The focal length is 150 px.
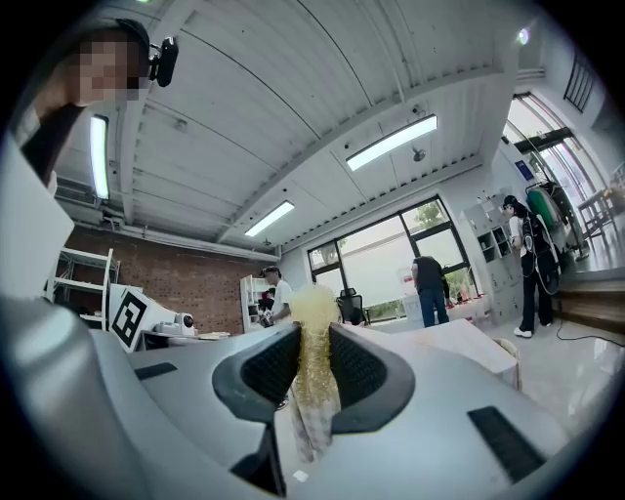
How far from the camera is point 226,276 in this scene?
10.446ft

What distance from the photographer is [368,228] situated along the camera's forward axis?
11.479 feet

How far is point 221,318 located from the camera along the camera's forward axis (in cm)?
272.6

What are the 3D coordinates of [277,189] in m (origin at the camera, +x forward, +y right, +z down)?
(2.329, -0.623, -1.037)

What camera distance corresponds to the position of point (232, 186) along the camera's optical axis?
200.5cm

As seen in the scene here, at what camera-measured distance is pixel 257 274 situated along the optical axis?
3931mm

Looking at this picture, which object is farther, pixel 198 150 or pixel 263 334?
pixel 198 150

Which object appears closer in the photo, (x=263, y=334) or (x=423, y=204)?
(x=263, y=334)

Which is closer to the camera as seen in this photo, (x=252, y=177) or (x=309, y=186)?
(x=252, y=177)

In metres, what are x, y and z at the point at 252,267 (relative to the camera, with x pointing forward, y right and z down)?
(3.899, -1.735, 0.429)

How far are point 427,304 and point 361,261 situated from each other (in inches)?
77.25

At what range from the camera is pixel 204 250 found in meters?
2.818

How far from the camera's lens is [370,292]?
3178 mm

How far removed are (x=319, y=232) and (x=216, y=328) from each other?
326.3cm

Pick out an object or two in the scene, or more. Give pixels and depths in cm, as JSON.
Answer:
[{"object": "yellow scouring sponge", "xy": [314, 342], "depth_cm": 9.7}]

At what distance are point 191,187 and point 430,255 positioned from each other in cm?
439.2

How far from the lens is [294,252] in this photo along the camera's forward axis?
4.270m

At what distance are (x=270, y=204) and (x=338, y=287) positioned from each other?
250.8 centimetres
